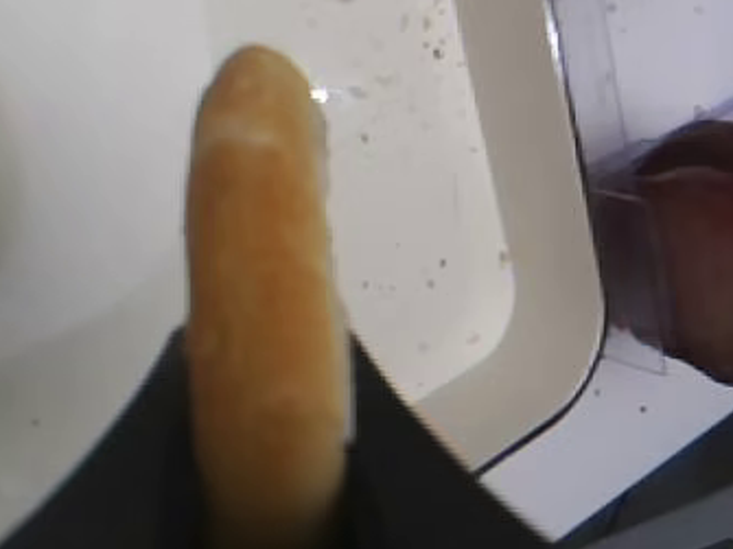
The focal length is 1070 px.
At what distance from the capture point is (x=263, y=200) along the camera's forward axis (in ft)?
0.303

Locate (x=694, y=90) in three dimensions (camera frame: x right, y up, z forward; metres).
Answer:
(0.100, 0.057, 0.339)

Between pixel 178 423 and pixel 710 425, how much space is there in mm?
318

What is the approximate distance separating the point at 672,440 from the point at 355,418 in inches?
11.64

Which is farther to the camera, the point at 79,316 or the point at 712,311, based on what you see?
the point at 712,311

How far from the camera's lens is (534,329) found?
30.5 centimetres

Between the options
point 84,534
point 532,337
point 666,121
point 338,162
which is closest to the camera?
point 84,534

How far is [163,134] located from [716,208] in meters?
0.137

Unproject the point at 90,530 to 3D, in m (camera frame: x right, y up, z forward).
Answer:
(-0.020, -0.018, 0.077)

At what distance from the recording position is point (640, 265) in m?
0.297

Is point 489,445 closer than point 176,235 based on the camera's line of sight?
No

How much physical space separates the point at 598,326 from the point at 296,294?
0.717ft

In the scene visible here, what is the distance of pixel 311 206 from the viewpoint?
9.4 centimetres

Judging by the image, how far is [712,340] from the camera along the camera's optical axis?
0.289 metres

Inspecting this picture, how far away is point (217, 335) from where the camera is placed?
0.089 meters

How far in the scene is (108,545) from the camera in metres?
0.075

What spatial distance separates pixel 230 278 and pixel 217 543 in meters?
0.021

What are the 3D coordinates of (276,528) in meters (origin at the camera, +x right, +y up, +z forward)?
(-0.007, -0.020, 0.087)

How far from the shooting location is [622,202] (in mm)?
291

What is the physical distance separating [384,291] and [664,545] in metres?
0.242

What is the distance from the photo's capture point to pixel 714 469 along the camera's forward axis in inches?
17.01

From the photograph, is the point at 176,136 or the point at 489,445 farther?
the point at 489,445

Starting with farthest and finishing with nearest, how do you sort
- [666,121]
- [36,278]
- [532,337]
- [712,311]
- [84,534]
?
[666,121]
[532,337]
[712,311]
[36,278]
[84,534]
